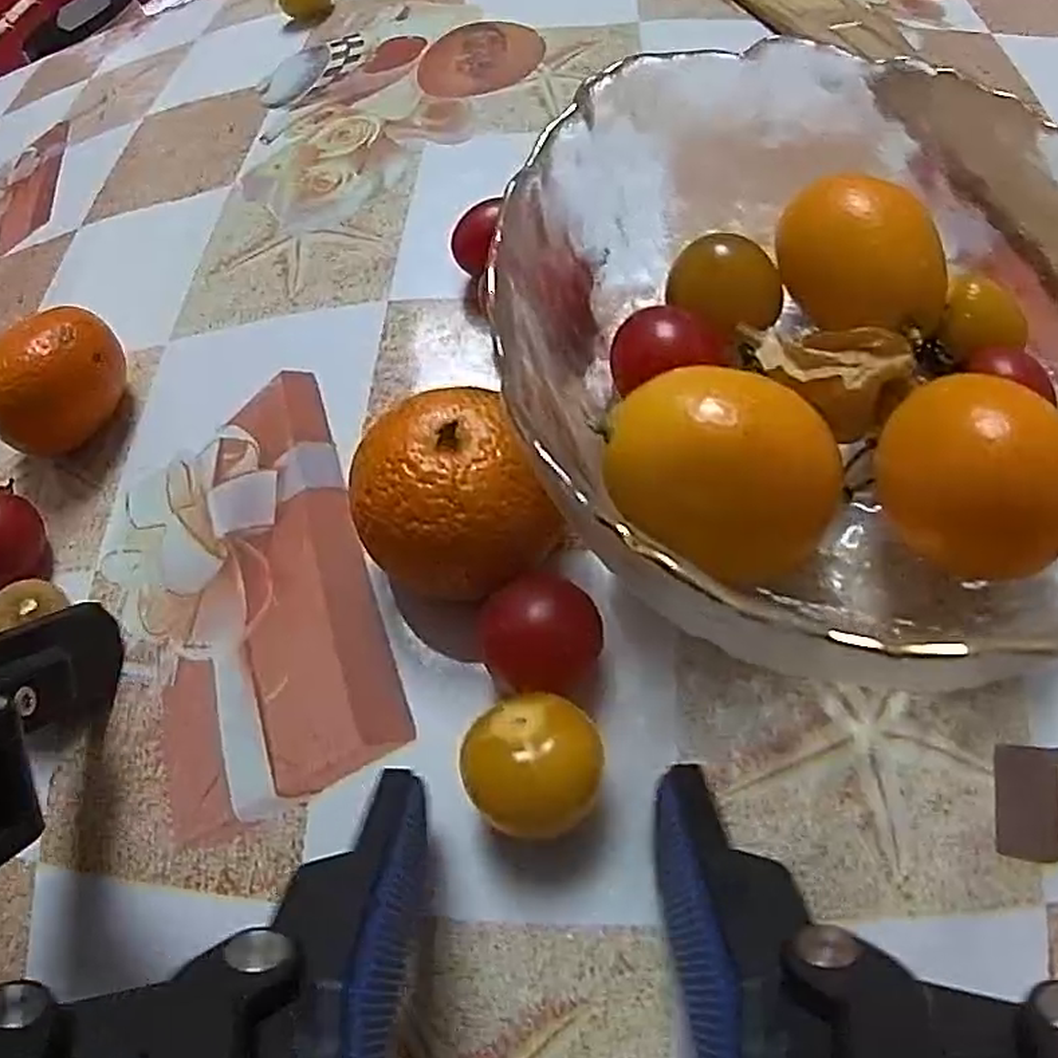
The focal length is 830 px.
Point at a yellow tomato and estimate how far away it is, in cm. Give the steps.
Pixel: (530, 758)
Edge pixels: (531, 693), (531, 840)
Apparent size = 840 - 693 = 147 px
Physical size ≈ 2.2 cm
Depth = focal length · physical size / apparent size = 830 · 2.2 / 147 = 12.4 cm
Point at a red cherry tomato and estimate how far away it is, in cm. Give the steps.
Pixel: (538, 630)
Edge pixels: (497, 675), (583, 590)
Apparent size = √((583 - 497)² + (675 - 590)²) = 121 px
Physical size ≈ 1.9 cm
Depth = focal length · physical size / apparent size = 830 · 1.9 / 121 = 13.0 cm
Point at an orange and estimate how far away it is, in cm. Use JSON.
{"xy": [984, 486], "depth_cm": 10.7}
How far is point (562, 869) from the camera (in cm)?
12.6
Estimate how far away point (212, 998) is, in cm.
6.4
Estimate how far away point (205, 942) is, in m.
0.129
